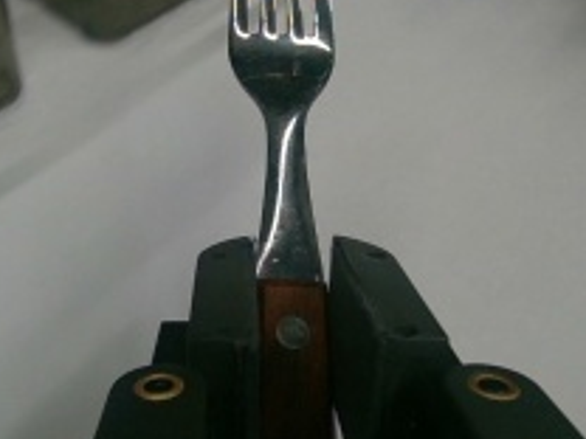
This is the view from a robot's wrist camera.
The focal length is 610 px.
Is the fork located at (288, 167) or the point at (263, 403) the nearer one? The point at (263, 403).
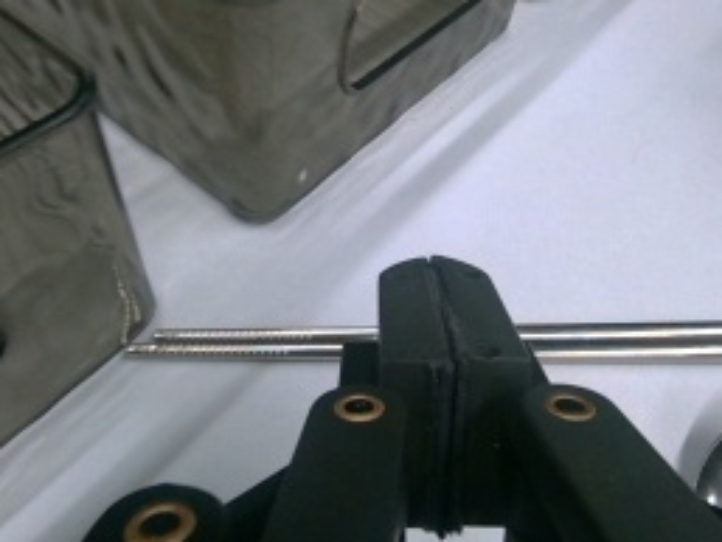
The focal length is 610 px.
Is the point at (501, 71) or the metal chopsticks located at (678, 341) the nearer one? The metal chopsticks located at (678, 341).
